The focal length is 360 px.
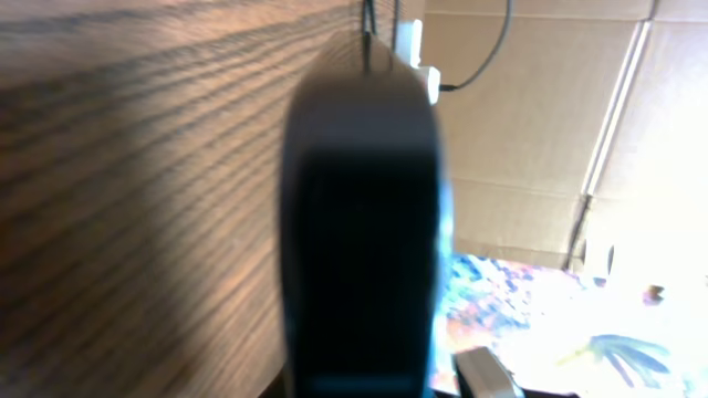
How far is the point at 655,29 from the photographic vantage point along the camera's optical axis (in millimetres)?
703

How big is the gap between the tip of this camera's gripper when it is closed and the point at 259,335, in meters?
0.10

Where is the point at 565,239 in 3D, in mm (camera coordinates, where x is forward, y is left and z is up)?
(911, -538, -100)

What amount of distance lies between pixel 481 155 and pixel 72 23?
891mm

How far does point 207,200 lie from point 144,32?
0.06 m

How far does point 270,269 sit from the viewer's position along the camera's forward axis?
0.18 m

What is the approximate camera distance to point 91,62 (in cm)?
7.7

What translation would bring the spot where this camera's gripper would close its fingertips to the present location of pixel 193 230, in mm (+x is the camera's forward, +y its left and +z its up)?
(23, 53, 24)

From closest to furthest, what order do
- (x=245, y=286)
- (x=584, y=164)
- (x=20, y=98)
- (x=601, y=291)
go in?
(x=20, y=98) < (x=245, y=286) < (x=584, y=164) < (x=601, y=291)

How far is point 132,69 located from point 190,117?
0.079 feet

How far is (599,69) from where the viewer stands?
0.75m

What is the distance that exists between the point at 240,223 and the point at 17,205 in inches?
3.25

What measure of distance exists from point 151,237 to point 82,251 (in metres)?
0.02

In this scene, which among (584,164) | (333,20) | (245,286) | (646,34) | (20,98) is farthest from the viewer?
(584,164)

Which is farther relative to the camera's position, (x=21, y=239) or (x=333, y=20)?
(x=333, y=20)

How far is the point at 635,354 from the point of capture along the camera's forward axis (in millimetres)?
994

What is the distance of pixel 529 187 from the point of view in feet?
2.89

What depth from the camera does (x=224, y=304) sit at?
14.3 cm

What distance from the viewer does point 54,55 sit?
0.07m

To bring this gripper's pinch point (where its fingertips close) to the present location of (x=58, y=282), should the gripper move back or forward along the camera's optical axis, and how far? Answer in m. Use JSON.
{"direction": "back", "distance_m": 0.019}

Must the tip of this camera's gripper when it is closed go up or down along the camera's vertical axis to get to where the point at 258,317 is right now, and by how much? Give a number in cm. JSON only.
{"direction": "down", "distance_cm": 2.4}

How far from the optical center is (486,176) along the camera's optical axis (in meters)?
0.90

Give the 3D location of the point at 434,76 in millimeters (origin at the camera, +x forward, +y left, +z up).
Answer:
(471, -104, 162)

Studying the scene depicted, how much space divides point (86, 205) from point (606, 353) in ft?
4.25

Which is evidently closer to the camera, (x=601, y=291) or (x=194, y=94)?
(x=194, y=94)

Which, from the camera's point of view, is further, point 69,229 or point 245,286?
point 245,286

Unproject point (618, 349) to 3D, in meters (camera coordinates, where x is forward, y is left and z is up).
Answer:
(1.003, -0.745, -0.423)
